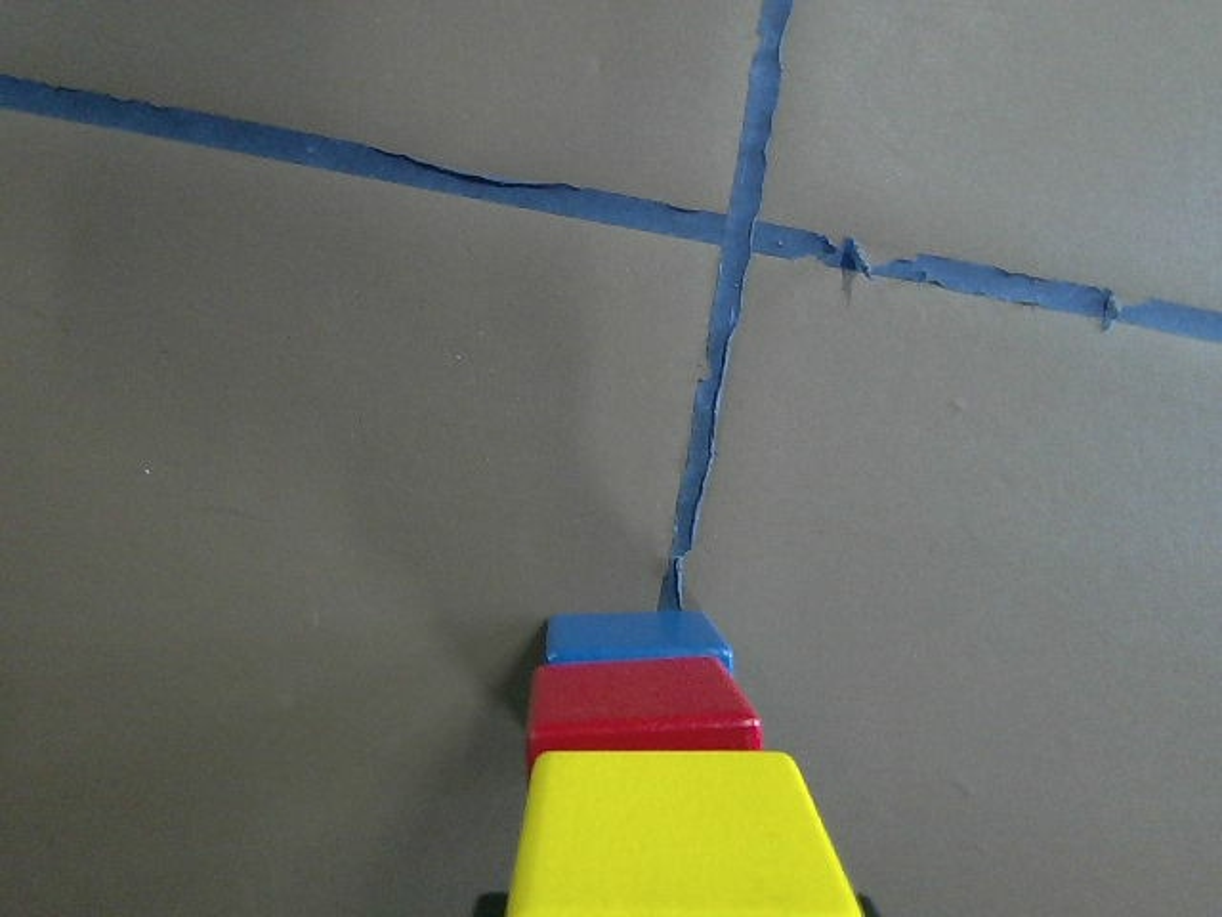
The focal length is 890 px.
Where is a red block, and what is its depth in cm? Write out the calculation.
Location: (642, 705)
Endpoints: (530, 717), (747, 700)
Size in pixels = √((747 − 530)² + (717 − 700)²) = 218 px
True size ≈ 4.8 cm
Distance = focal length × true size ÷ size in pixels = 890 × 4.8 ÷ 218 = 19.6 cm
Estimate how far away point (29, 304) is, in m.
0.266
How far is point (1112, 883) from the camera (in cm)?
29.8
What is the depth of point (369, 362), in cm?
27.4
